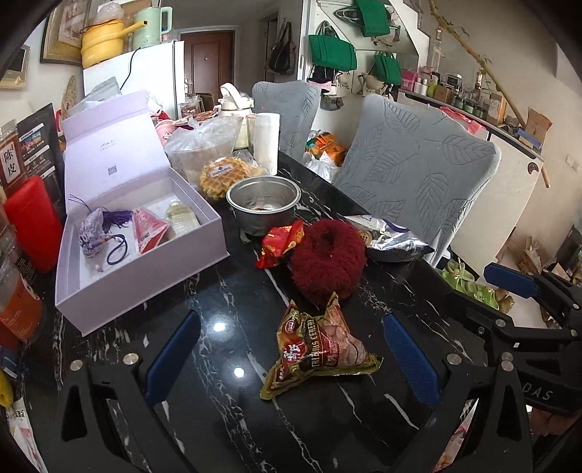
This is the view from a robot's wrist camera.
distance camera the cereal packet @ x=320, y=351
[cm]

14.3

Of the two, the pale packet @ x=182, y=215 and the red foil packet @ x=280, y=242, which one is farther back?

pale packet

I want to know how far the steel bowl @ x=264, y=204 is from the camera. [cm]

33.8

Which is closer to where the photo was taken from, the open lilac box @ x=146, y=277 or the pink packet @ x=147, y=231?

open lilac box

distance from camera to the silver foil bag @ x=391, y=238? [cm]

25.3

